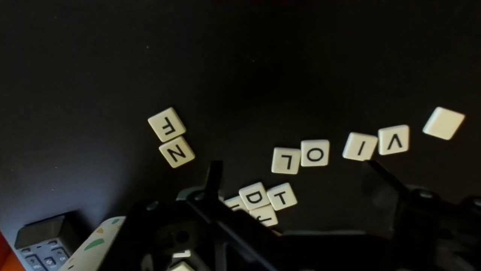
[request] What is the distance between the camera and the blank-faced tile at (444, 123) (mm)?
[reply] 184 millimetres
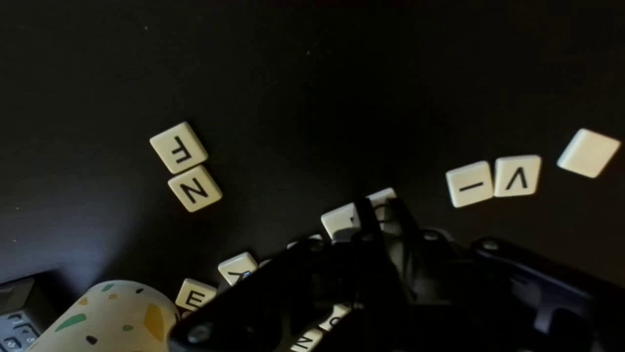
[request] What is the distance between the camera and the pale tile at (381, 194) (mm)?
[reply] 173 millimetres
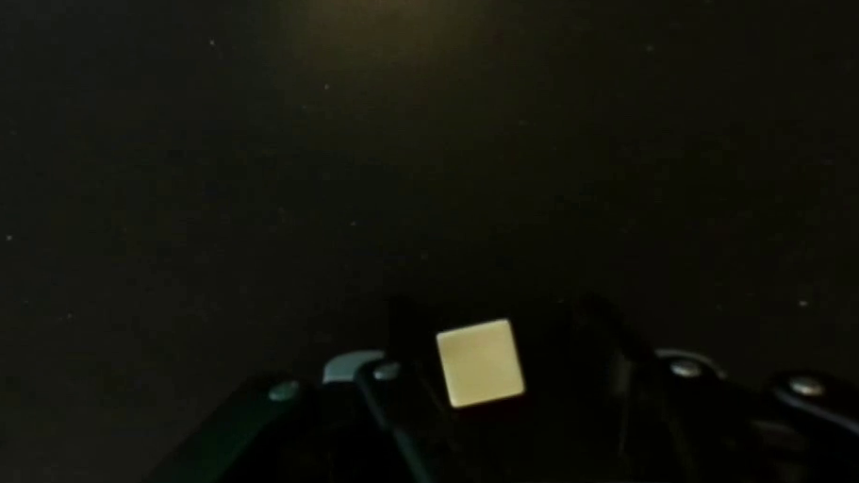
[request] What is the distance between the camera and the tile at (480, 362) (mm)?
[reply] 175 millimetres
